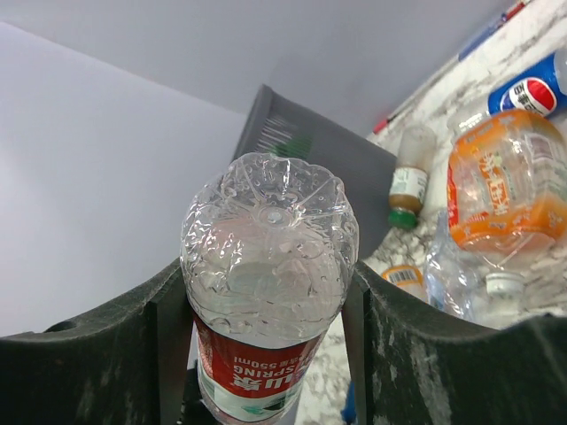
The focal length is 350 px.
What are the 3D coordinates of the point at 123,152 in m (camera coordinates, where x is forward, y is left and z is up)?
(0.814, 0.383, 0.147)

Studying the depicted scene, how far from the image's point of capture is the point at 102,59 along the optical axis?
858mm

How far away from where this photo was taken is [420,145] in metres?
0.566

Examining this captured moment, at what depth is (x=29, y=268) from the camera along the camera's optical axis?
0.694 metres

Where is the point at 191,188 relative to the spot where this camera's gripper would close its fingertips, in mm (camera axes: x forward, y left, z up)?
(695, 224, 85)

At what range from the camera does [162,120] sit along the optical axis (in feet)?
2.843

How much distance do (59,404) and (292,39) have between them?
0.729 metres

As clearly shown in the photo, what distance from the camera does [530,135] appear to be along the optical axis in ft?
1.100

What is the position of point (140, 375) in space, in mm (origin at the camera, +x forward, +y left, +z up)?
(88, 37, -41)

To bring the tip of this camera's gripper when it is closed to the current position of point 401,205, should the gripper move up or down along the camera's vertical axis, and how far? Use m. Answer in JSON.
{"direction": "up", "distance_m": 0.034}

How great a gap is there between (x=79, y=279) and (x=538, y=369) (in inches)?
32.60

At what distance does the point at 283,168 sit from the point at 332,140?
46.1cm

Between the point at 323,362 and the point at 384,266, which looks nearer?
the point at 384,266

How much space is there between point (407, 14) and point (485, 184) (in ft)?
1.196

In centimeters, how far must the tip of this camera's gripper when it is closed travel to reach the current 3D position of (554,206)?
29.2

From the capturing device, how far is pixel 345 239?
0.397 ft

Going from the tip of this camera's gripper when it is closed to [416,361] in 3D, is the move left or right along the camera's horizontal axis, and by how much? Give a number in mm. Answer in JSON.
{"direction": "right", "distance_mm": 31}

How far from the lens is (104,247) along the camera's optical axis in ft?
2.453

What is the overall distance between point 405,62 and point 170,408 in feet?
2.358

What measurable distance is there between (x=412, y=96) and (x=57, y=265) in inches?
32.30

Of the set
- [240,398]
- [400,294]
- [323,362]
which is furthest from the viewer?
[323,362]

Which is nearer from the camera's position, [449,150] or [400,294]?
[400,294]

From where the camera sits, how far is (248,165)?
0.431 feet

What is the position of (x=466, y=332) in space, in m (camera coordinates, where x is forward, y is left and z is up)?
(0.063, -0.033, -0.022)

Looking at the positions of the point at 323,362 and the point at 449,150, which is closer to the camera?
the point at 449,150

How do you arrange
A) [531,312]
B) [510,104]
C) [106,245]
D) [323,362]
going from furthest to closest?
[106,245] → [323,362] → [510,104] → [531,312]

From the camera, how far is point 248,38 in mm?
702
